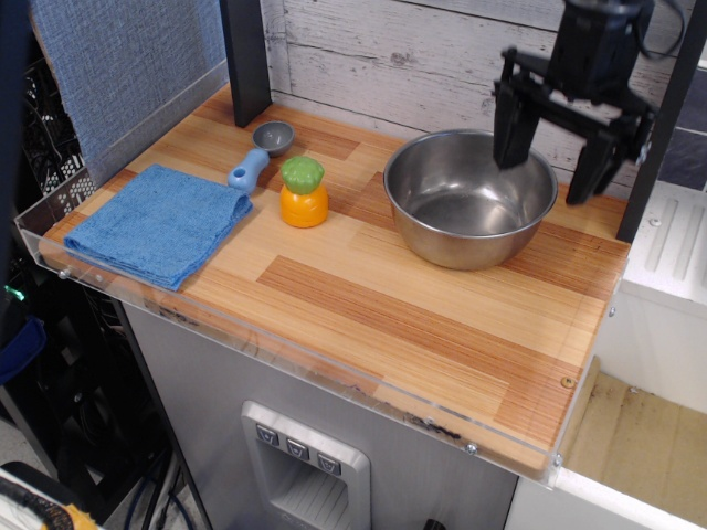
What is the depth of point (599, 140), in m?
0.365
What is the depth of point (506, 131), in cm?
41.1
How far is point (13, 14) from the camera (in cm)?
12.5
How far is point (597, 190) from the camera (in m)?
0.404
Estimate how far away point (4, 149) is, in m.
0.135
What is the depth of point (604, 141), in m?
0.363
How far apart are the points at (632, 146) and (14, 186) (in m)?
0.316
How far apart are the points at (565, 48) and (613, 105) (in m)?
0.041
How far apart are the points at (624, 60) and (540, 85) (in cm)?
5.3
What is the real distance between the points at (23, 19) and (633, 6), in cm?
31.2
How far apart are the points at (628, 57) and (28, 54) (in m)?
0.334
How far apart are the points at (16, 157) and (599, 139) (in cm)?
30.8
